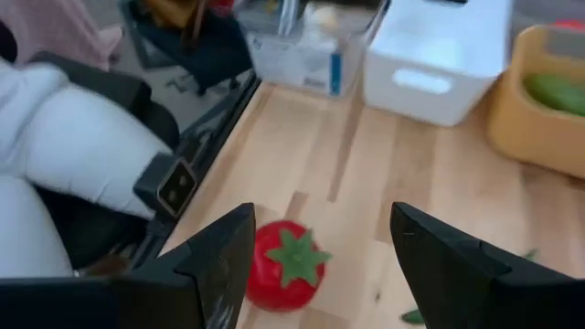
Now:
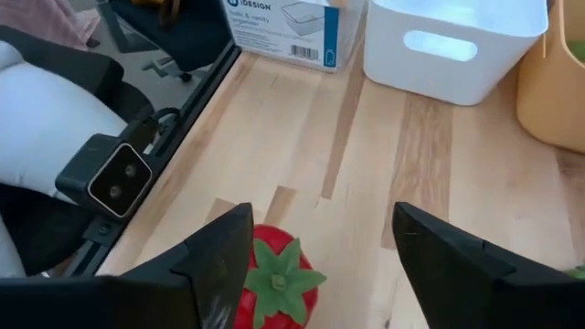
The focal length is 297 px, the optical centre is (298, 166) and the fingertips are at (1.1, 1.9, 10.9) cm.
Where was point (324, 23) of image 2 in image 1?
[330, 62]
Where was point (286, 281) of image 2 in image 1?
[302, 258]
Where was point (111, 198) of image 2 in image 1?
[170, 201]
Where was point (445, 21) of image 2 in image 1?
[425, 64]
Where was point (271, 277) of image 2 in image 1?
[292, 256]
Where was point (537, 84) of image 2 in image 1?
[499, 112]
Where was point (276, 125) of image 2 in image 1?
[292, 143]
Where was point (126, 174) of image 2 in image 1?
[180, 182]
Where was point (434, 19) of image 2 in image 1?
[416, 63]
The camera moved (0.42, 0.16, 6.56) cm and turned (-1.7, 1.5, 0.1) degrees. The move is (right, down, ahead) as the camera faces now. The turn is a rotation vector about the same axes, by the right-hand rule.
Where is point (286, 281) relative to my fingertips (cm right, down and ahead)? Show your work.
Same point in image 1: (302, 258)
Lens distortion: small
Corrected for the turn = (302, 258) rotated by (1.7, -1.5, -0.1) degrees = (294, 248)
Disparity in y = 248 - 281 = -33 px
Pixels from centre = 248 - 166 = 82 px
Depth = (focal length · move down - pixels from centre · move ahead) / disparity = (297 · 0.16 - 82 · 6.56) / (-33) = (47.52 - 537.92) / (-33) = -490.4 / (-33) = 14.9 cm
Right of the camera = (x - centre x) · depth / focal length = (286 - 298) · 14.9 / 297 = -0.6 cm
Down from the camera = (y - centre y) · depth / focal length = (281 - 166) · 14.9 / 297 = 5.8 cm
Offset = (right, down, depth) - fingertips = (-0.6, 5.8, 14.9) - (1.1, 1.9, 10.9) = (-1.7, 3.9, 4.0) cm
Would the fingertips close on that exact spot? no
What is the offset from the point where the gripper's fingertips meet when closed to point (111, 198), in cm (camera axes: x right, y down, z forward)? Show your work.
Same point in image 1: (170, 201)
Lens distortion: small
Corrected for the turn = (170, 201) rotated by (1.7, -1.5, -0.1) degrees = (161, 193)
Disparity in x = 161 - 111 = 50 px
Pixels from centre = 161 - 298 = -137 px
Depth = (focal length · move right - pixels from centre · move ahead) / disparity = (297 · 0.42 - (-137) · 6.56) / 50 = (124.74 - (-898.72)) / 50 = 1023.46 / 50 = 20.5 cm
Right of the camera ≈ -13.1 cm
Down from the camera ≈ 2.3 cm
Offset = (right, down, depth) - fingertips = (-13.1, 2.3, 20.5) - (1.1, 1.9, 10.9) = (-14.2, 0.4, 9.6) cm
Would the fingertips close on that exact spot? no
